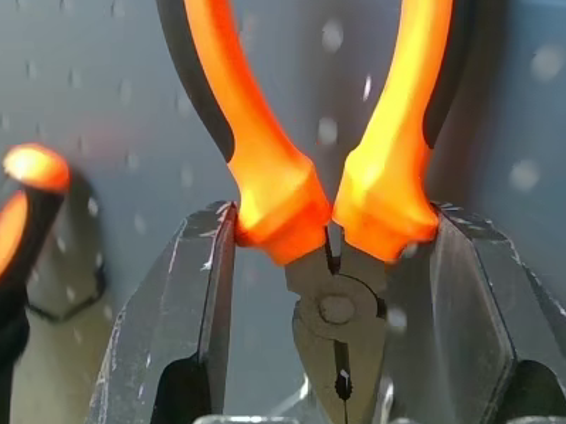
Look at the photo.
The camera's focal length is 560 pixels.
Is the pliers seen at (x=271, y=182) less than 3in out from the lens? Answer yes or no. no
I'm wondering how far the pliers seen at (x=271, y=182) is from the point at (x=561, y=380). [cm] It comes to 6.7cm.
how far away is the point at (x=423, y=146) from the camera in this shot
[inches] Approximately 4.8in.
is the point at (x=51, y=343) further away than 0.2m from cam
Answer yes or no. yes
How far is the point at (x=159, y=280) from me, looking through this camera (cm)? About 10.7cm.
